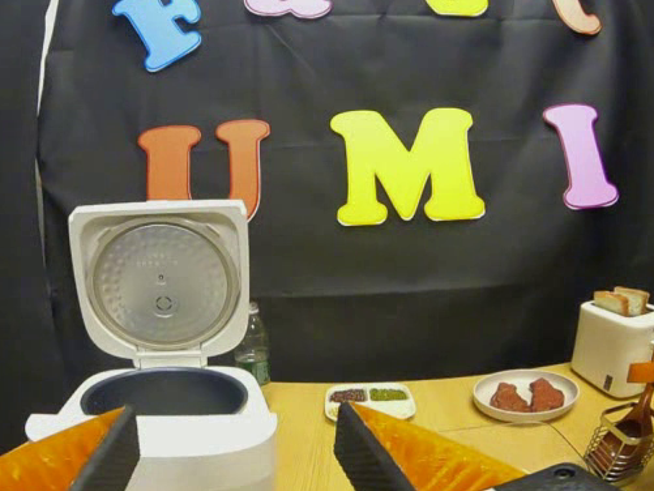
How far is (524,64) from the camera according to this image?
856 mm

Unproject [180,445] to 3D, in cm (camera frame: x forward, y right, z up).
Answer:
(25.5, -9.8, -16.5)

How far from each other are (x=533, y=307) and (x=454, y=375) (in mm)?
246

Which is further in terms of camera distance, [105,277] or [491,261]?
[491,261]

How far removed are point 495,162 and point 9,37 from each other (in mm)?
1228

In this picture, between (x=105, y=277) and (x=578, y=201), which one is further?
(x=578, y=201)

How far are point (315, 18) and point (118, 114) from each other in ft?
1.837

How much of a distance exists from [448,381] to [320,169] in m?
0.565

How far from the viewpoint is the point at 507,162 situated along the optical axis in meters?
0.879

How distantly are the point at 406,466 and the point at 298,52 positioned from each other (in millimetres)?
987

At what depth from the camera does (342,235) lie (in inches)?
35.13

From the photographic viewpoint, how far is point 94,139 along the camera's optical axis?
0.862 metres

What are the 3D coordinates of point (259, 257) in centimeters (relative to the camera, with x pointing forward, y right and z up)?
(88.5, -14.5, -3.1)

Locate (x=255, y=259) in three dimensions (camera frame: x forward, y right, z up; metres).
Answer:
(0.887, -0.153, -0.034)

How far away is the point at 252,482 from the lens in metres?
0.263

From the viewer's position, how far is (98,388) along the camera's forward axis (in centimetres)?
39.8

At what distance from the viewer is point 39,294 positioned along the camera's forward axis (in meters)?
0.790

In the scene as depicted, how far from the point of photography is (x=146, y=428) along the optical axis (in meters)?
0.271

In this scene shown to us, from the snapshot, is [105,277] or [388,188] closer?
[105,277]

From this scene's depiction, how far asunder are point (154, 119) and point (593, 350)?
1090mm

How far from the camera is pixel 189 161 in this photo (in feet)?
2.913
